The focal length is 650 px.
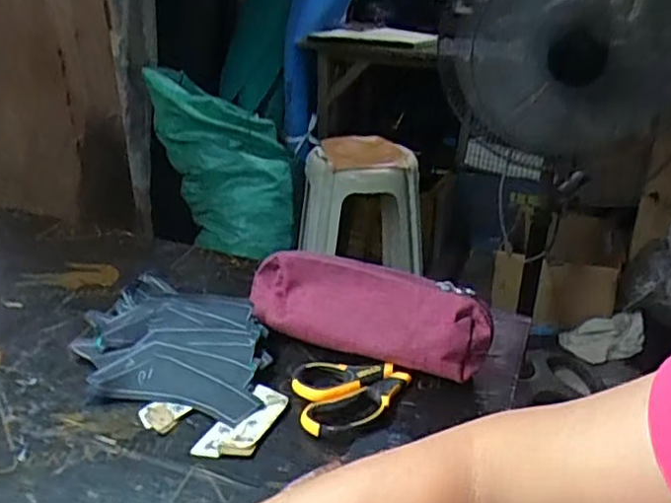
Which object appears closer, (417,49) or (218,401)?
(218,401)

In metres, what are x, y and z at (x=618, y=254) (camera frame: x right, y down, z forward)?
(0.785, 0.010, 1.787)

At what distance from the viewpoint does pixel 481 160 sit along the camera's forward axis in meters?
2.015

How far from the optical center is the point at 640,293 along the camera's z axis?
5.638ft

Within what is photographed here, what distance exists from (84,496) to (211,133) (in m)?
1.528

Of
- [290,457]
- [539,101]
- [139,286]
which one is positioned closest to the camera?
[290,457]

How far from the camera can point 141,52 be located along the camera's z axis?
7.749 ft

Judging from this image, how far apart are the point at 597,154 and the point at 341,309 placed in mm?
791

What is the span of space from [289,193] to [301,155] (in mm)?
169

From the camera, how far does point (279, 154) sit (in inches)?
80.02

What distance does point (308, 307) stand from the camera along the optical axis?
61.1 cm

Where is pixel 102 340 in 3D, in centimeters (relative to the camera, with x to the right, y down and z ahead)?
(-21.0, 8.0, 59.1)

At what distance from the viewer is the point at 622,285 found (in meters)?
1.722

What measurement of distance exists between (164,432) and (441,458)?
0.861 feet

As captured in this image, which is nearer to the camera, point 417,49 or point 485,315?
point 485,315

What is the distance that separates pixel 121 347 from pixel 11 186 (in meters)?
1.084

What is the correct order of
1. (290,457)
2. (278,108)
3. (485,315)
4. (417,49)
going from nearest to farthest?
(290,457), (485,315), (417,49), (278,108)

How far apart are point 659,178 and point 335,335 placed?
1335mm

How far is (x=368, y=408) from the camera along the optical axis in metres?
0.533

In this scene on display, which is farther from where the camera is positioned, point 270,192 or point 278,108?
point 278,108

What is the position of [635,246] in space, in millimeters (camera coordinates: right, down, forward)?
(813, -15, 1742)

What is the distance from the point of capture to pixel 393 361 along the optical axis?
57.0cm

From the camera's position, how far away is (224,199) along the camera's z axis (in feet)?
6.354
